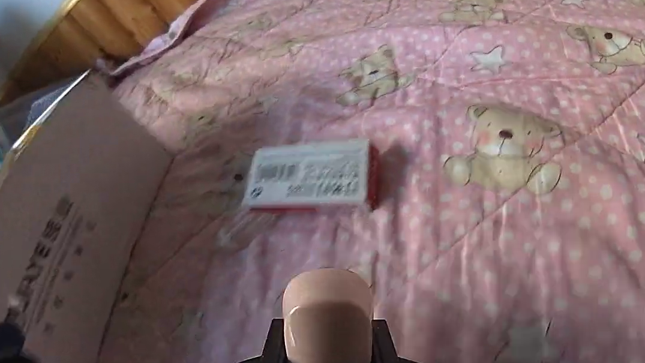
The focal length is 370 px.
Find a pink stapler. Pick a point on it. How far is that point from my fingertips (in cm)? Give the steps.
Where the fingertips would meet: pixel (328, 336), depth ≈ 12.9 cm
Pink stapler: pixel (327, 348), depth ≈ 9.6 cm
Ahead = object depth - fingertip depth = 9.6 - 12.9 = -3.3 cm
Right of the fingertips ≈ 0.0 cm
Down from the fingertips ≈ -0.6 cm
Total distance = √(ahead² + right² + down²) = √((-3.3)² + 0.0² + (-0.6)²) = 3.4 cm
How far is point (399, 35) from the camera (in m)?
0.252
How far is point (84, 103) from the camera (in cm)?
23.5
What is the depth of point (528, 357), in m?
0.120
